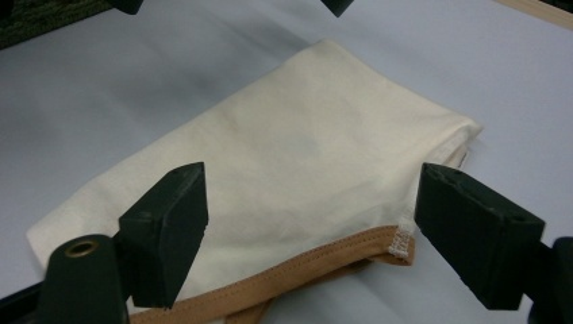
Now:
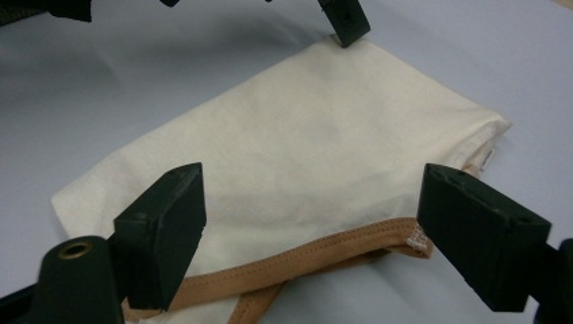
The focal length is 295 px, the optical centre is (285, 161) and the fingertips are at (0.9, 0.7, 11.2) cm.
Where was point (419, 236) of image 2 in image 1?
[400, 244]
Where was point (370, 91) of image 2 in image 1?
[347, 102]
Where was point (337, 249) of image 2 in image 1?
[320, 262]
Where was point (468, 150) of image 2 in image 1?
[442, 155]
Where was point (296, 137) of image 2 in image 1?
[276, 152]
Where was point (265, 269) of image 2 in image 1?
[249, 288]
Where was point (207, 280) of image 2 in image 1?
[190, 304]
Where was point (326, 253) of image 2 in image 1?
[309, 267]
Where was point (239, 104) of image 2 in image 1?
[218, 124]
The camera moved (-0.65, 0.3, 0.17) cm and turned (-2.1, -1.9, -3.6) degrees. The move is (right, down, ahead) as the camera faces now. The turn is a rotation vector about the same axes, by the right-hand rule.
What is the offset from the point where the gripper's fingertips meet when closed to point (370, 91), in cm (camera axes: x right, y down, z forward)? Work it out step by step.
Same point in image 1: (347, 102)
Lens distortion: small
With the camera's turn undone = (347, 102) rotated by (2.1, 1.9, 3.6) degrees = (362, 95)
Parallax in x = 362 - 370 = -8 px, too small to triangulate
Depth: about 20.9 cm
Right of the camera = (x - centre x) * depth / focal length = (370 - 285) * 20.9 / 295 = 6.0 cm
Down from the camera = (y - centre y) * depth / focal length = (91 - 161) * 20.9 / 295 = -5.0 cm
From the fingertips = (right, down, depth) - fingertips = (6.0, -5.0, 20.9) - (0.9, 0.7, 11.2) = (5.1, -5.7, 9.7) cm
Would the fingertips close on that exact spot? no
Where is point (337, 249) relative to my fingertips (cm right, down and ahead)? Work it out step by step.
Same point in image 1: (320, 262)
Lens distortion: small
With the camera's turn undone = (320, 262) rotated by (2.1, 1.9, 3.6) degrees = (323, 253)
Parallax in x = 323 - 337 = -14 px
Pixels from centre = 323 - 285 = 38 px
Depth = (focal length * move right - pixels from centre * move ahead) / parallax = (295 * (-0.65) - 38 * 0.17) / (-14) = (-191.75 - 6.46) / (-14) = -198.21 / (-14) = 14.2 cm
Right of the camera = (x - centre x) * depth / focal length = (337 - 285) * 14.2 / 295 = 2.5 cm
Down from the camera = (y - centre y) * depth / focal length = (249 - 161) * 14.2 / 295 = 4.2 cm
From the fingertips = (right, down, depth) - fingertips = (2.5, 4.2, 14.2) - (0.9, 0.7, 11.2) = (1.6, 3.5, 3.0) cm
Would the fingertips close on that exact spot? no
